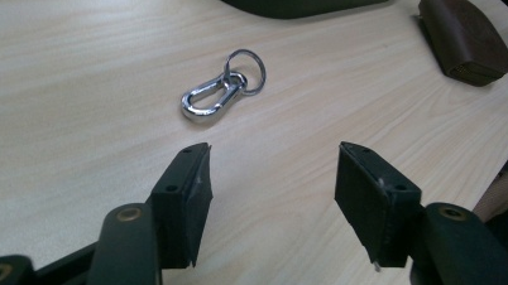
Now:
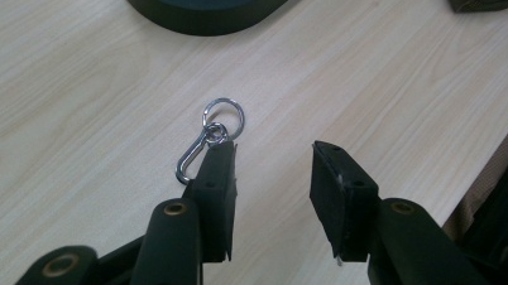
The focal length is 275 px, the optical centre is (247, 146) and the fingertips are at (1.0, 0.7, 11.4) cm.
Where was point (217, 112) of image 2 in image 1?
[239, 67]
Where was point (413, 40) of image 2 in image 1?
[415, 81]
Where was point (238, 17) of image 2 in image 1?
[271, 3]
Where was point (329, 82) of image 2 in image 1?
[345, 84]
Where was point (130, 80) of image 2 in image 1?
[157, 11]
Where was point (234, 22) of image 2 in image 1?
[267, 6]
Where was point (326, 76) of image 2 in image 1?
[343, 78]
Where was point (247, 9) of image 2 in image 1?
[280, 1]
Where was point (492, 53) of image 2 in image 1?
[475, 112]
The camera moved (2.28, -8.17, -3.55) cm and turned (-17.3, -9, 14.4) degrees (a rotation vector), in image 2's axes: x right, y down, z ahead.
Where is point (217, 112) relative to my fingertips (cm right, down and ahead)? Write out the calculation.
Same point in image 1: (239, 67)
Lens distortion: small
Corrected for the turn = (239, 67) rotated by (17.3, 9, -14.4) degrees = (250, -35)
Shift in y = -35 − 112 = -147 px
Pixels from centre = -35 − 146 = -181 px
Depth = (focal length × move down − pixels from centre × move ahead) / shift = (275 × (-8.17) − (-181) × (-3.55)) / (-147) = (-2246.75 − 642.55) / (-147) = -2889.3 / (-147) = 19.7 cm
Right of the camera = (x − centre x) × depth / focal length = (217 − 247) × 19.7 / 275 = -2.1 cm
Down from the camera = (y − centre y) × depth / focal length = (112 − 146) × 19.7 / 275 = -2.4 cm
Offset = (right, down, depth) − fingertips = (-2.1, -2.4, 19.7) − (1.0, 0.7, 11.4) = (-3.1, -3.1, 8.3) cm
Is that point where the fingertips would close? no
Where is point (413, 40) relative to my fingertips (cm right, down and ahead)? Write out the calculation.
Same point in image 1: (415, 81)
Lens distortion: small
Corrected for the turn = (415, 81) rotated by (17.3, 9, -14.4) degrees = (477, -94)
Shift in y = -94 − 40 = -134 px
Pixels from centre = -94 − 146 = -240 px
Depth = (focal length × move down − pixels from centre × move ahead) / shift = (275 × (-8.17) − (-240) × (-3.55)) / (-134) = (-2246.75 − 852) / (-134) = -3098.75 / (-134) = 23.1 cm
Right of the camera ≈ 14.1 cm
Down from the camera ≈ -9.0 cm
Offset = (right, down, depth) − fingertips = (14.1, -9.0, 23.1) − (1.0, 0.7, 11.4) = (13.1, -9.7, 11.7) cm
Is that point where the fingertips would close? no
